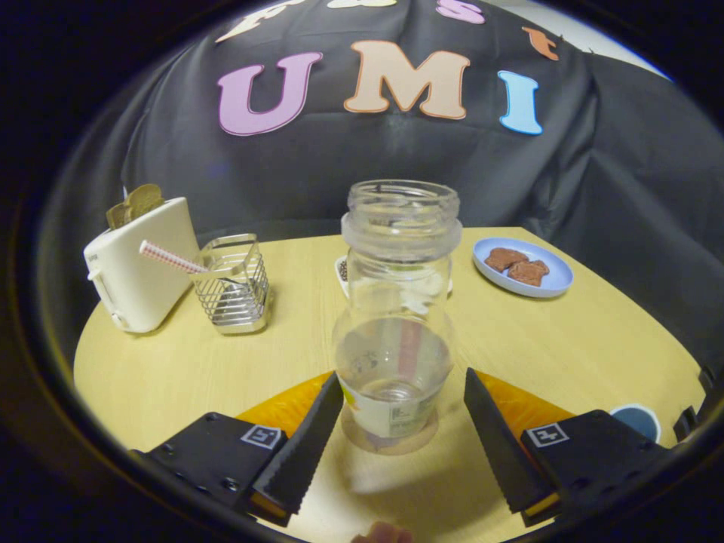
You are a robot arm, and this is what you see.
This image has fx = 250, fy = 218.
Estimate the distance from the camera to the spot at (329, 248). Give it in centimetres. The spot at (329, 248) sits about 46.7 centimetres away.
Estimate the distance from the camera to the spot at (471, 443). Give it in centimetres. The spot at (471, 443) sits about 13.2 centimetres away.
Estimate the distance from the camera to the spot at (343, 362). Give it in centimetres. The spot at (343, 362) sits about 10.9 centimetres away.
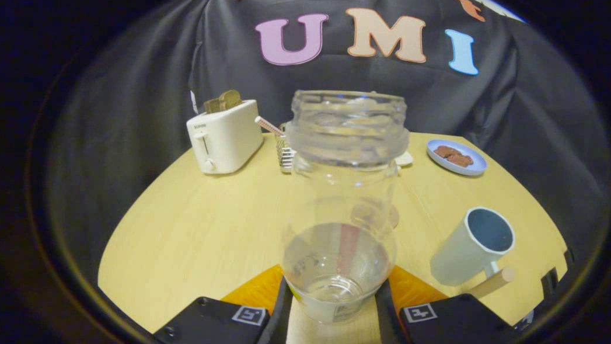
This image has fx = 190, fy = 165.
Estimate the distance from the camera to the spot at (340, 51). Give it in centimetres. The spot at (340, 51) sits about 61.0 centimetres away.
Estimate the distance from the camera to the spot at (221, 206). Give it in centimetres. The spot at (221, 206) sits about 34.4 centimetres away.
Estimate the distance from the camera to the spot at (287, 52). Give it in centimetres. The spot at (287, 52) sits about 63.5 centimetres away.
